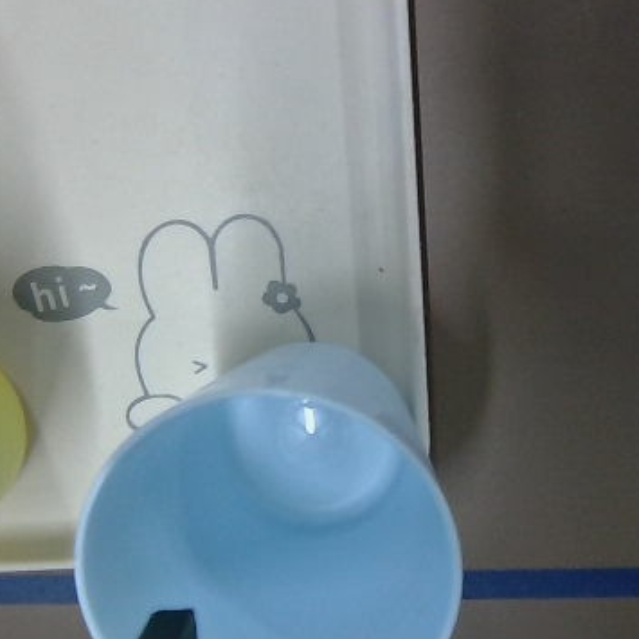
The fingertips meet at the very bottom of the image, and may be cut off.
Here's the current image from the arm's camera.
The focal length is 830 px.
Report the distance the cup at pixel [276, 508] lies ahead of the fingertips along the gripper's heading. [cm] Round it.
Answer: 9 centimeters
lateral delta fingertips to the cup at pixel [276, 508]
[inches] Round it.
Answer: Left by 2 inches
